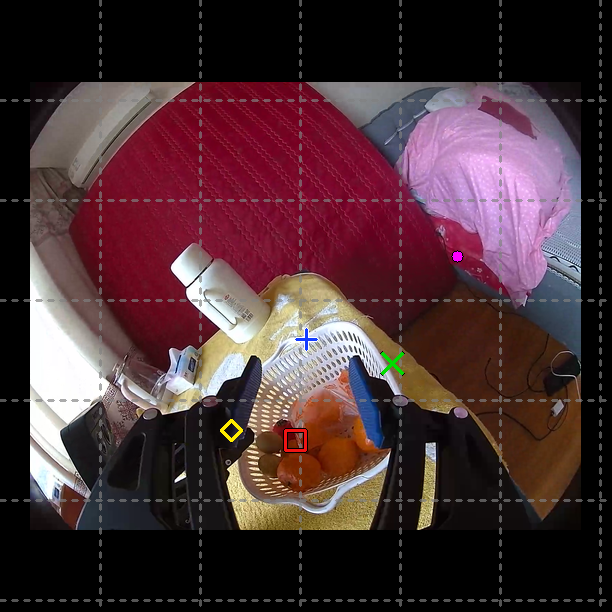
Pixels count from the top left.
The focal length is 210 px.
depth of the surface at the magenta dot Roughly 855 millimeters
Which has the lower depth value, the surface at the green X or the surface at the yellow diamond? The surface at the yellow diamond
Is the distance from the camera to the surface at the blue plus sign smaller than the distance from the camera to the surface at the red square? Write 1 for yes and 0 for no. 0
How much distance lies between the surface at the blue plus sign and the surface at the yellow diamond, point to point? Roughly 166 millimeters
